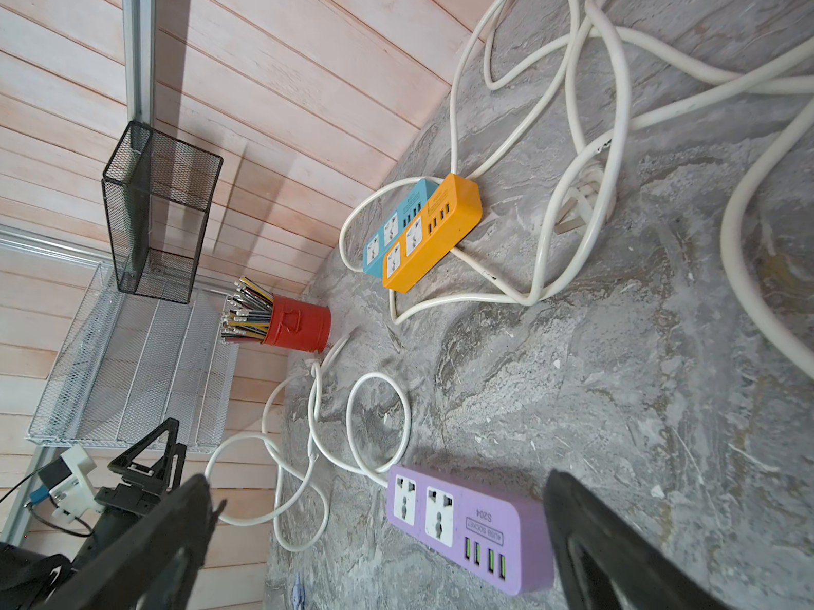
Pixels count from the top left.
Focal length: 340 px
Could you estimate how far the purple power strip is from the fingertips of the gripper?
7.6 inches.
